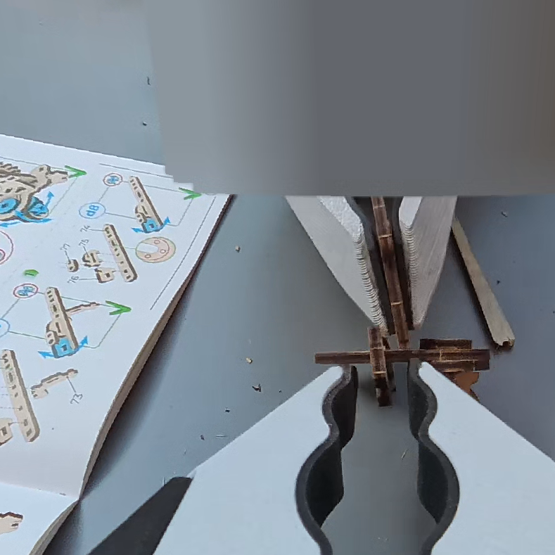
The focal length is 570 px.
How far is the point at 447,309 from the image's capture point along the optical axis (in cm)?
21.6

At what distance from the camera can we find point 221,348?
210 millimetres

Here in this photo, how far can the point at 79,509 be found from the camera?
17.0 cm

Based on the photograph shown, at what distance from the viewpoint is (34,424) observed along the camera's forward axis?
186mm

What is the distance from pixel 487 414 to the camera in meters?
0.102

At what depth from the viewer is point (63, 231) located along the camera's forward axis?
0.254 m

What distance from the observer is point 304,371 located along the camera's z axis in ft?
0.657

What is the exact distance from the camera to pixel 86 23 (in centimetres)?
37.0
